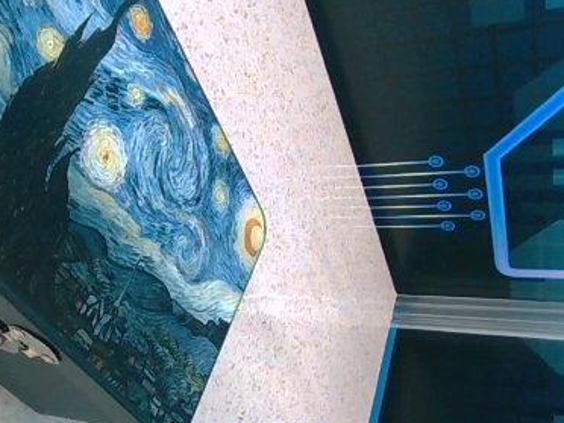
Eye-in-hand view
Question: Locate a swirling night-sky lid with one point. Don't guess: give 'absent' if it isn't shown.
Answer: x=76, y=169

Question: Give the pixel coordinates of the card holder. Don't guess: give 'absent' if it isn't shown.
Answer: absent

